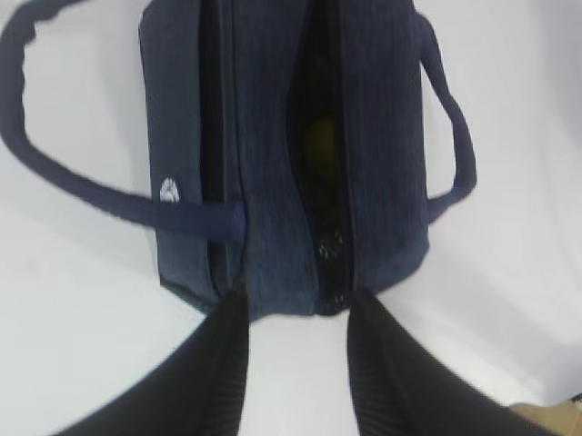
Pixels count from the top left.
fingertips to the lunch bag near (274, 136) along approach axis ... 4.6 inches.
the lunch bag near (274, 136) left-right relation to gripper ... Left.
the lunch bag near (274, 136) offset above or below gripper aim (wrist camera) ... 1.1 inches up.
